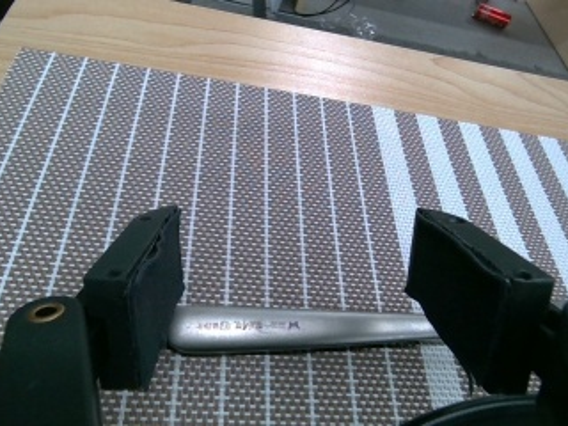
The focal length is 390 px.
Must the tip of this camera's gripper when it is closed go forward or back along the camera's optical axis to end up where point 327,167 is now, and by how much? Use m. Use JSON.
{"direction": "forward", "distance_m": 0.042}

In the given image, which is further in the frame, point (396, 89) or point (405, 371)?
point (396, 89)

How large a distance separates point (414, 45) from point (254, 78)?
1.480m

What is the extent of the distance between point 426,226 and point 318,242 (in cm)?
5.1

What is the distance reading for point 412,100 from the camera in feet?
0.631

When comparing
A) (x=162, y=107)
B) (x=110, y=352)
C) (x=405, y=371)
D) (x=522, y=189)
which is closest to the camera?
(x=110, y=352)

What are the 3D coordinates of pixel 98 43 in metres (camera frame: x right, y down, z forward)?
(-0.080, -0.073, 0.161)

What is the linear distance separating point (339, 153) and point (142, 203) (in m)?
0.081

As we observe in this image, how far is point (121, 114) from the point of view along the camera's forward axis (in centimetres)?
14.4

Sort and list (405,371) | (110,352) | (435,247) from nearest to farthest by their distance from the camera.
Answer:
(110,352), (435,247), (405,371)

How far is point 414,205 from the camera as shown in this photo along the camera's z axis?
157 mm

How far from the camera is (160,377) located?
0.102m

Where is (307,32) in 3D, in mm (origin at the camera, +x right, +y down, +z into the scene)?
(12, -95, 202)

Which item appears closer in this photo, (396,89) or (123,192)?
(123,192)

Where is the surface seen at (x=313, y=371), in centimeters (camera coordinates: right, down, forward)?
(0.8, 4.7, 11.3)

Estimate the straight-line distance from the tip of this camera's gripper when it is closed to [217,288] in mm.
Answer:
29

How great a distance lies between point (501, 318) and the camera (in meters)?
0.069

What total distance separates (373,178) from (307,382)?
8.4cm

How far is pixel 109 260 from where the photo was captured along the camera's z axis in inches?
2.73

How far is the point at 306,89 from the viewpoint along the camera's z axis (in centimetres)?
17.8

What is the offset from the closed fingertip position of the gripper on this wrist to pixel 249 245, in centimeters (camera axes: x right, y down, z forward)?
(-1.5, 0.4, 1.6)

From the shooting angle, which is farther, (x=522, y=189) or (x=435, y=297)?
(x=522, y=189)

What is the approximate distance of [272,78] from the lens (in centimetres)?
17.6

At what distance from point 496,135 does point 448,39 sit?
61.94 inches

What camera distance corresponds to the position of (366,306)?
12.9 centimetres

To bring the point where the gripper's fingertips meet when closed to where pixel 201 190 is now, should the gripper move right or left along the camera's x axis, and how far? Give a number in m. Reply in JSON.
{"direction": "left", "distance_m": 0.032}

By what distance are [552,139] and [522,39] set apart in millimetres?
1861
